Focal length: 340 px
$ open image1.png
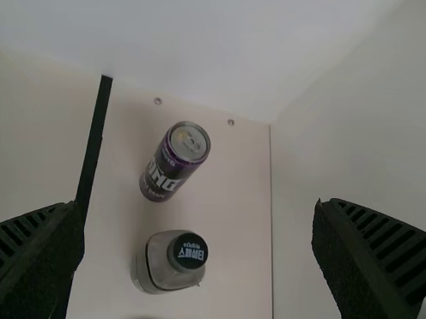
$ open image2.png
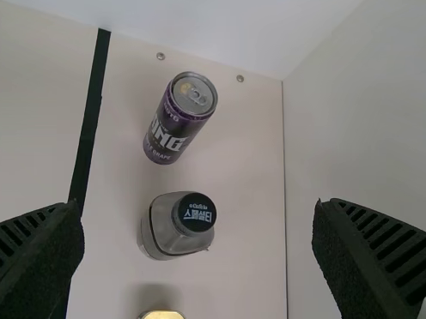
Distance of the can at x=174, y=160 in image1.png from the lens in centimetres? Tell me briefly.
The distance between the lens and the can at x=174, y=160 in image1.png is 39.8cm.
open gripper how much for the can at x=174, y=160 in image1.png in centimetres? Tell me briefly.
The width across the can at x=174, y=160 in image1.png works out to 5.3cm.
